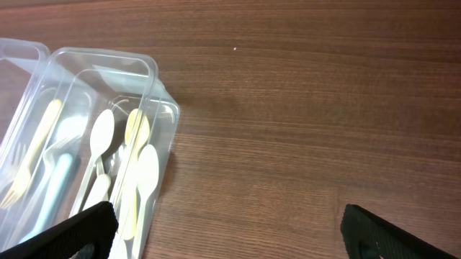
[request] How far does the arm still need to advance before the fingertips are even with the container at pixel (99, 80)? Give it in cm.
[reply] 22 cm
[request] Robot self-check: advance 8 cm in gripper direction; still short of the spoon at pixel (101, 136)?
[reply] yes
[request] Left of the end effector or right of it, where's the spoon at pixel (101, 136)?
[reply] left
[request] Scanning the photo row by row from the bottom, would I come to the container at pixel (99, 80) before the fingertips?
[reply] no
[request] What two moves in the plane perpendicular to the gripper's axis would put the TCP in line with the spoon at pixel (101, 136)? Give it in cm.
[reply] left: 17 cm / down: 6 cm
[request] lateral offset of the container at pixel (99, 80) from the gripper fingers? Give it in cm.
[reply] left: 17 cm
